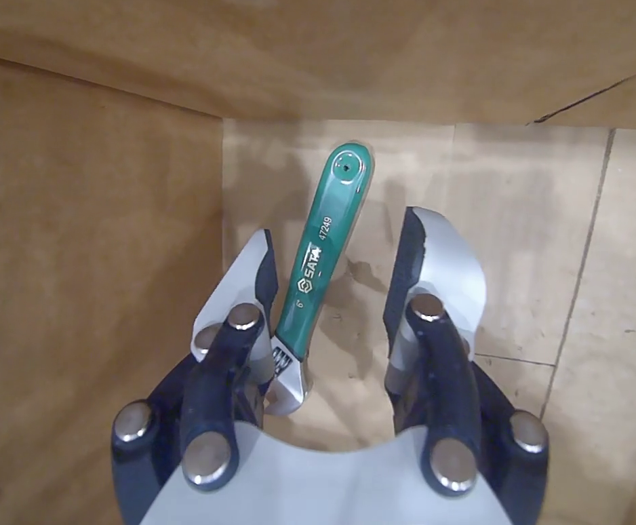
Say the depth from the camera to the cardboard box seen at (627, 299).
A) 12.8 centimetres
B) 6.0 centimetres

A

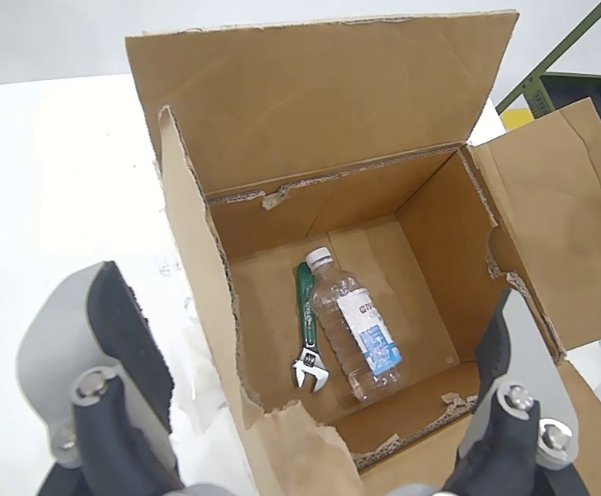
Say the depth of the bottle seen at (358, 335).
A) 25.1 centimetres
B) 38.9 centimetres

B

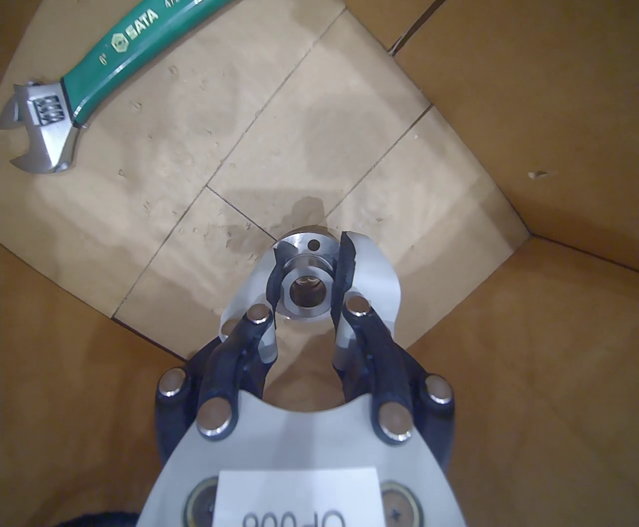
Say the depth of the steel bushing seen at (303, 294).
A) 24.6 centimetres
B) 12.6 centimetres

B

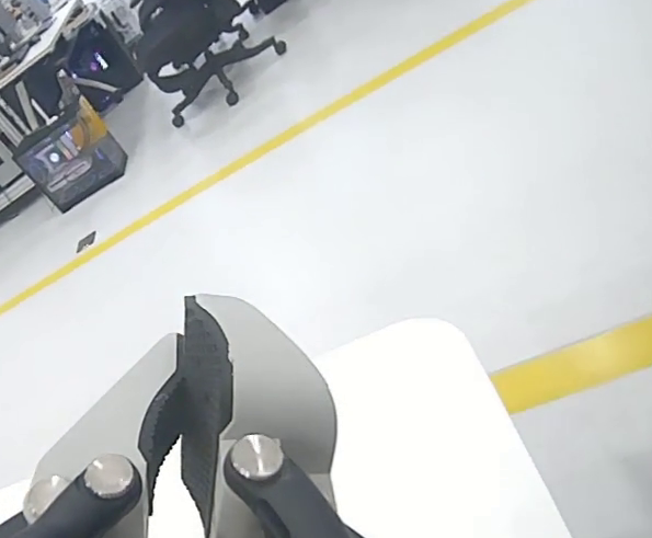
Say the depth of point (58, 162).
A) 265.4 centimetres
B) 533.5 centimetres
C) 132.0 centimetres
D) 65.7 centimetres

A

